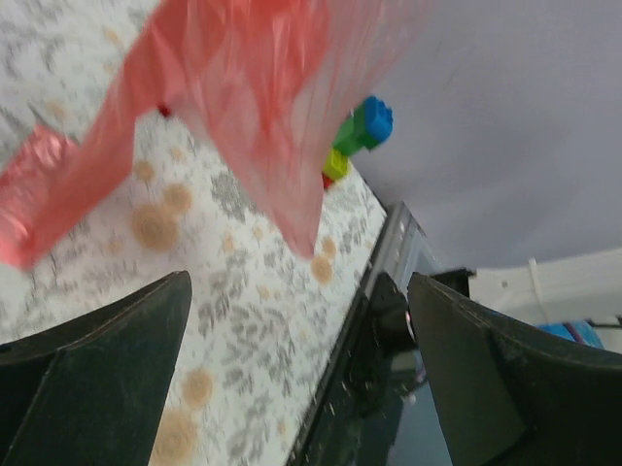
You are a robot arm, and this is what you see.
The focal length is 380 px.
Prompt: pixel (508, 79) vs pixel (576, 226), which is further away
Response: pixel (576, 226)

Prompt: What's the distance from my viewpoint to pixel (549, 300) (m)?
Response: 0.367 metres

Prompt: I'd like the distance from the camera to pixel (561, 42). (Unit: m)
Response: 0.491 metres

Prompt: Can you tell if pixel (427, 351) is more than 0.07 metres away from the camera? Answer yes or no.
Response: yes

Prompt: Guess how far pixel (180, 179) is from the lens. (Unit: m)
Response: 0.373 metres

Prompt: How much is the distance from pixel (180, 179) to pixel (508, 79) (m)?
Response: 0.476 metres

Prompt: What's the distance to pixel (298, 282) from the camera position (m)?
Response: 0.447 metres

Prompt: Measure how far pixel (561, 42) and pixel (576, 226) are from each other. (Unit: m)
Response: 0.299 metres

